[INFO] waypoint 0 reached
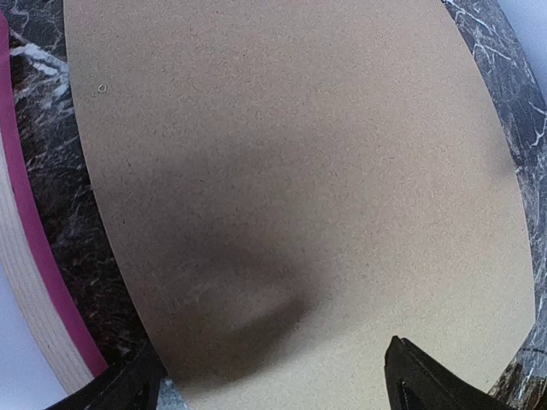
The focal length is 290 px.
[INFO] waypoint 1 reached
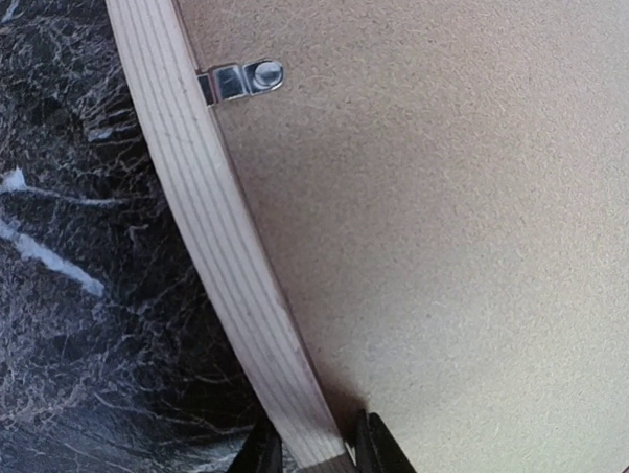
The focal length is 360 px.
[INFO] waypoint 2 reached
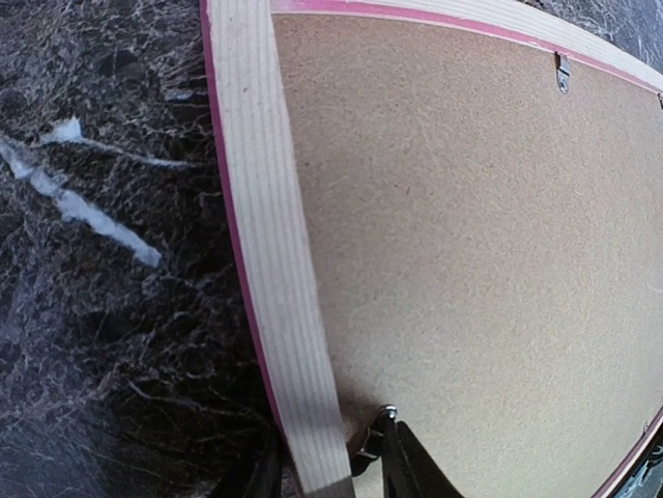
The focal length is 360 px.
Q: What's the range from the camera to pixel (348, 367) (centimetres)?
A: 9.4 cm
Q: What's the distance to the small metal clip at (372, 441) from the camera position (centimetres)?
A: 9.8 cm
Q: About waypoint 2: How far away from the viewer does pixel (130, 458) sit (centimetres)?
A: 8.1 cm
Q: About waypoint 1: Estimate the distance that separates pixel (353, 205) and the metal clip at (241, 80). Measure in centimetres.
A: 4.1 cm
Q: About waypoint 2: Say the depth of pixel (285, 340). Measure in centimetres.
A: 7.9 cm
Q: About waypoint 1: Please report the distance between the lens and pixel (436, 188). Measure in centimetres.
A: 9.1 cm
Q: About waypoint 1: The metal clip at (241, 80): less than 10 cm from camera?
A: yes
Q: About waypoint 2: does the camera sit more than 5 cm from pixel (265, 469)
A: yes
